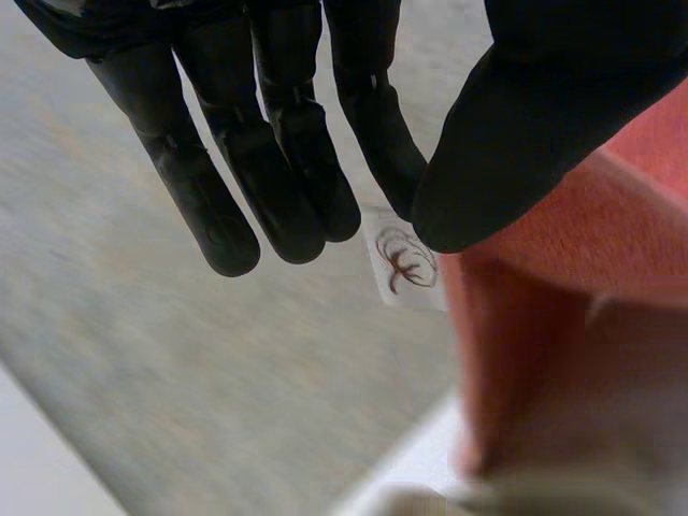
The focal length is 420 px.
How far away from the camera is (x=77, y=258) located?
522mm

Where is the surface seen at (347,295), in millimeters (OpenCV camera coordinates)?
(3, 44, 556)

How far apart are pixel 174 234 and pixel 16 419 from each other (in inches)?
10.30

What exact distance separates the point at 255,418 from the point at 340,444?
11.2 centimetres

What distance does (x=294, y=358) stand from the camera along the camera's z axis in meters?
0.538

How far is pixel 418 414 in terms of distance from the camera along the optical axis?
546 millimetres

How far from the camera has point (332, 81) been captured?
0.592 meters

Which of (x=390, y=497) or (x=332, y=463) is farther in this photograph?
(x=332, y=463)

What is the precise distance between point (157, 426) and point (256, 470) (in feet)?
0.433

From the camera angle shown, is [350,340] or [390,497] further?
[350,340]

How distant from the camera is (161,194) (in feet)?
1.784

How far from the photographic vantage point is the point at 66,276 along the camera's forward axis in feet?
1.700

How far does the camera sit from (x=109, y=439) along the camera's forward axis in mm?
502

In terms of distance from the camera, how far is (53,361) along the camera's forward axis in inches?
19.87

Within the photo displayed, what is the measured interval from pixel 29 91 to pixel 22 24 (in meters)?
0.093

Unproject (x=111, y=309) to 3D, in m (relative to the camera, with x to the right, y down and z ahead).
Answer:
(-0.290, 0.059, 0.520)

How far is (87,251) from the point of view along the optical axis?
52.5 centimetres

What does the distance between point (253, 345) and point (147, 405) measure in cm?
14.4

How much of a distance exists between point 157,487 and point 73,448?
10.9 centimetres

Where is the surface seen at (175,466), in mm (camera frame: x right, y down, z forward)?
(-205, 247, 507)
